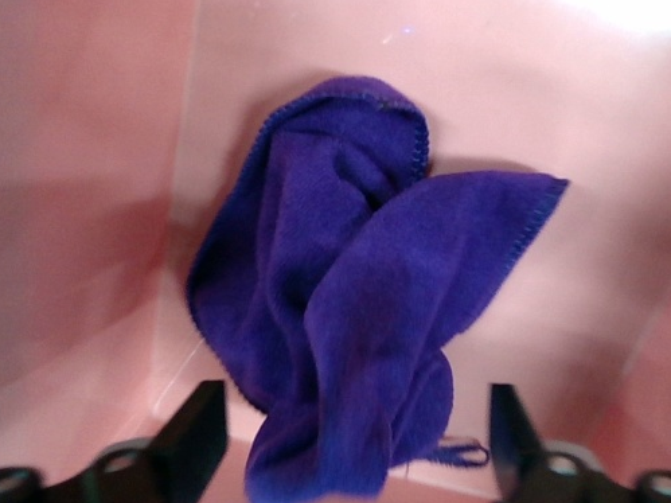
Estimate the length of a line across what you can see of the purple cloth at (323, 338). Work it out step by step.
Real size ≈ 13.9 cm
Edges: (247, 491), (427, 130)
Size in pixels = √((427 − 247)² + (491 − 130)²) = 403 px
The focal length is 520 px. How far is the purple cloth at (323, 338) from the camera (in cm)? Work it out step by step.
Depth = focal length × real size / size in pixels = 520 × 13.9 / 403 = 17.9 cm
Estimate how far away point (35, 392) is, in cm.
16.2
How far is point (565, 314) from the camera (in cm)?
23.4
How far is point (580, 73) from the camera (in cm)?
19.4
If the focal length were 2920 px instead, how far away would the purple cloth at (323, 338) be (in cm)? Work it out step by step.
Depth = focal length × real size / size in pixels = 2920 × 13.9 / 403 = 100.7 cm
